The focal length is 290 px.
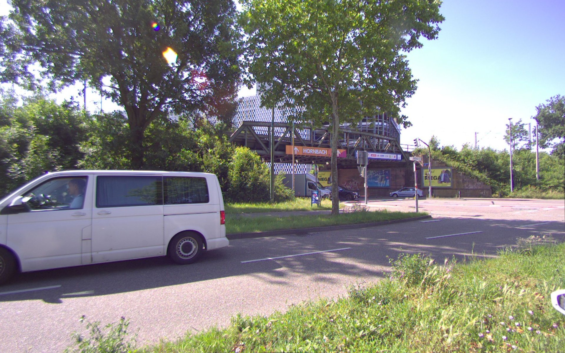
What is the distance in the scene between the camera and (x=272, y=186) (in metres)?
23.4

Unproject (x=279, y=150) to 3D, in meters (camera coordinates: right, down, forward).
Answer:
(-0.62, -3.16, 34.14)

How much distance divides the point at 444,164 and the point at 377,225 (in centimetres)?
3572

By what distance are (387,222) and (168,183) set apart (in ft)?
31.4

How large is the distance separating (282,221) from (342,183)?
126ft

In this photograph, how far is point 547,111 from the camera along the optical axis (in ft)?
191

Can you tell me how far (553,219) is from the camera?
1326cm

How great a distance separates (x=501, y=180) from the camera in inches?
1620

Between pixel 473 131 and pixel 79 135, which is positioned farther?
pixel 473 131

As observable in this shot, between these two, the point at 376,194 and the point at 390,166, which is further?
the point at 390,166

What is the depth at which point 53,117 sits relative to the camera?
20.3m

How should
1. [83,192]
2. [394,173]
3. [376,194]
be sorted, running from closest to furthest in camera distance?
[83,192] < [376,194] < [394,173]

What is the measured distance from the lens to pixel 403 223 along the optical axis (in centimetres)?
1233

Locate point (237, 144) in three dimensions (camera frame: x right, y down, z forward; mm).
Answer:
(-4688, -3212, 28514)

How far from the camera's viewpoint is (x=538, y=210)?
18055 mm

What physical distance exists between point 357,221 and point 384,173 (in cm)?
3540

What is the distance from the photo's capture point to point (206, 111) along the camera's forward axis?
1917cm

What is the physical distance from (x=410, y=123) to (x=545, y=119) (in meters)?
59.7

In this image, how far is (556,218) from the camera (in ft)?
44.2

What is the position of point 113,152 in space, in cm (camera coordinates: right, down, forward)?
(-1031, -152, 1740)

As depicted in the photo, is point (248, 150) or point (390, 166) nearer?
point (248, 150)

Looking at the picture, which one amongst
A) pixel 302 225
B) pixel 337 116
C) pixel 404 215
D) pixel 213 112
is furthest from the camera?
pixel 213 112

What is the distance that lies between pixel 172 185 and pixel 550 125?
7158 centimetres
